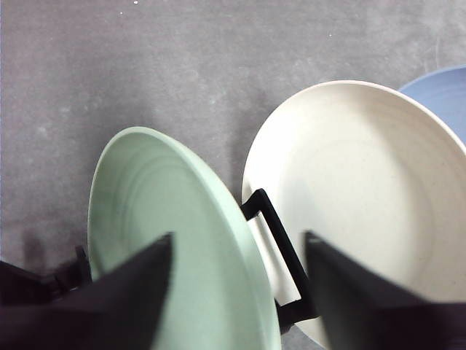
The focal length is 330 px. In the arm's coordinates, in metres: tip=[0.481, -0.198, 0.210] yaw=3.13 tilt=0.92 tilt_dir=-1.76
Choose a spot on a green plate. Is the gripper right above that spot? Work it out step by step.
Green plate: pixel (183, 249)
Going straight down, the gripper lands at: (231, 253)
Offset right in the image ≈ -0.018 m
Offset up in the image ≈ 0.019 m
Image right, in the arm's axes = (cos(yaw), sin(yaw)) = (cos(3.13), sin(3.13)) = (-1.000, 0.012)
Image up, in the arm's axes = (-sin(yaw), cos(yaw)) = (-0.012, -1.000)
Move = offset right × image right + offset up × image up = -0.018 × (-1.000, 0.012) + 0.019 × (-0.012, -1.000) = (0.018, -0.019) m
New position = tip + move = (0.481, -0.198) + (0.018, -0.019) = (0.499, -0.217) m
Distance to move = √(0.018² + (-0.019)²) = 0.026 m
Lined up (within 0.02 m)? 0.026 ≥ 0.02, so no
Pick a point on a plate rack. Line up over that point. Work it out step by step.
Plate rack: pixel (286, 246)
Going straight down, the gripper lands at: (231, 253)
Offset right in the image ≈ 0.066 m
Offset up in the image ≈ 0.044 m
Image right, in the arm's axes = (cos(yaw), sin(yaw)) = (cos(3.13), sin(3.13)) = (-1.000, 0.012)
Image up, in the arm's axes = (-sin(yaw), cos(yaw)) = (-0.012, -1.000)
Move = offset right × image right + offset up × image up = 0.066 × (-1.000, 0.012) + 0.044 × (-0.012, -1.000) = (-0.067, -0.043) m
New position = tip + move = (0.481, -0.198) + (-0.067, -0.043) = (0.414, -0.241) m
Distance to move = √((-0.067)² + (-0.043)²) = 0.080 m
Lined up already (within 0.02 m)? 0.080 ≥ 0.02, so no
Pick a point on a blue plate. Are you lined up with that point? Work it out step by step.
Blue plate: pixel (444, 90)
Going straight down, the gripper lands at: (231, 253)
Offset right in the image ≈ 0.219 m
Offset up in the image ≈ 0.190 m
Image right, in the arm's axes = (cos(yaw), sin(yaw)) = (cos(3.13), sin(3.13)) = (-1.000, 0.012)
Image up, in the arm's axes = (-sin(yaw), cos(yaw)) = (-0.012, -1.000)
Move = offset right × image right + offset up × image up = 0.219 × (-1.000, 0.012) + 0.190 × (-0.012, -1.000) = (-0.221, -0.187) m
New position = tip + move = (0.481, -0.198) + (-0.221, -0.187) = (0.260, -0.385) m
Distance to move = √((-0.221)² + (-0.187)²) = 0.289 m
Lined up (within 0.02 m)? 0.289 ≥ 0.02, so no
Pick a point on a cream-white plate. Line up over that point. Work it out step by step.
Cream-white plate: pixel (357, 211)
Going straight down, the gripper lands at: (231, 253)
Offset right in the image ≈ 0.109 m
Offset up in the image ≈ 0.059 m
Image right, in the arm's axes = (cos(yaw), sin(yaw)) = (cos(3.13), sin(3.13)) = (-1.000, 0.012)
Image up, in the arm's axes = (-sin(yaw), cos(yaw)) = (-0.012, -1.000)
Move = offset right × image right + offset up × image up = 0.109 × (-1.000, 0.012) + 0.059 × (-0.012, -1.000) = (-0.110, -0.058) m
New position = tip + move = (0.481, -0.198) + (-0.110, -0.058) = (0.371, -0.256) m
Distance to move = √((-0.110)² + (-0.058)²) = 0.124 m
Lined up already (within 0.02 m)? 0.124 ≥ 0.02, so no
